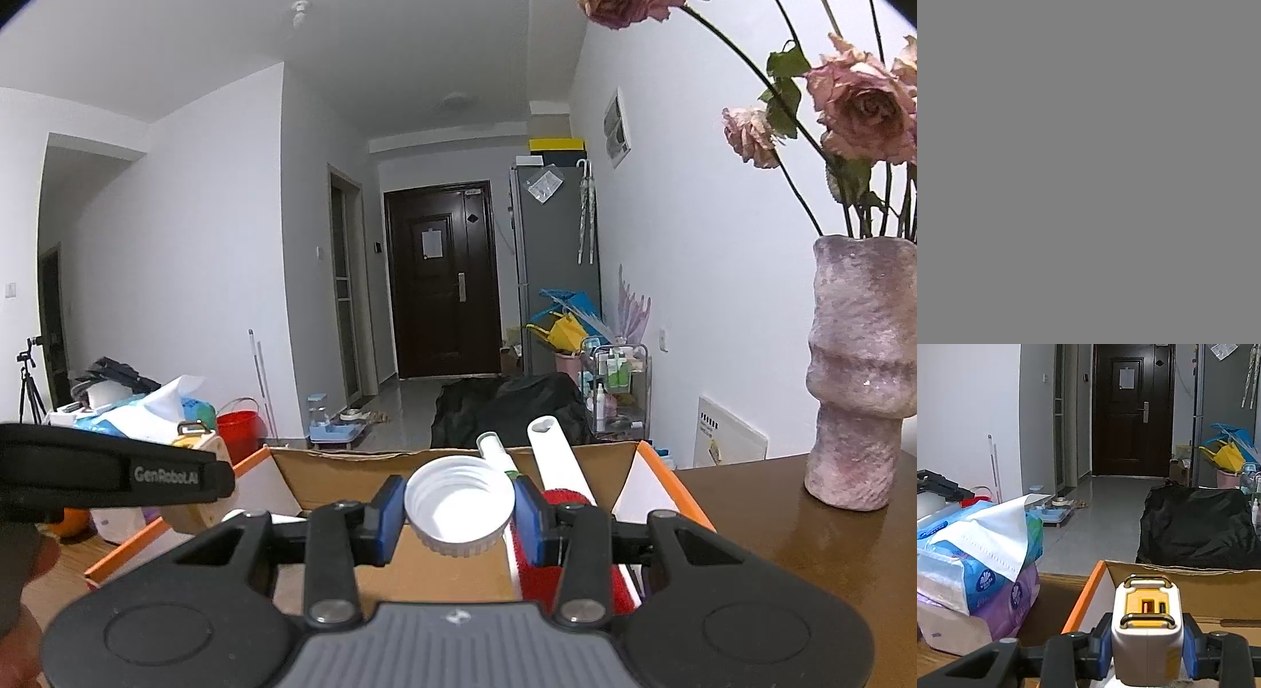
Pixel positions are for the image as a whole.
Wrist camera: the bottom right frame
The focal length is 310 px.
The dark door at x=1132, y=408 is how far from the open cardboard box at x=1238, y=595? A rough figure will do. Answer: 4.3 meters
Between the open cardboard box at x=1238, y=595 and the dark door at x=1132, y=408, what's closest to the camera? Answer: the open cardboard box
What distance separates the point at x=1027, y=601 from the camera? A rough figure will do. Answer: 0.3 meters
How far back from the lens is the white charger at x=1146, y=633? A rough figure will do. Answer: 0.1 meters
How far from the camera would you say the point at x=1186, y=514 is? A rough figure will do. Answer: 1.3 meters
Which is nearer to us in this shot, the point at x=1127, y=449 or the point at x=1067, y=389? Answer: the point at x=1067, y=389
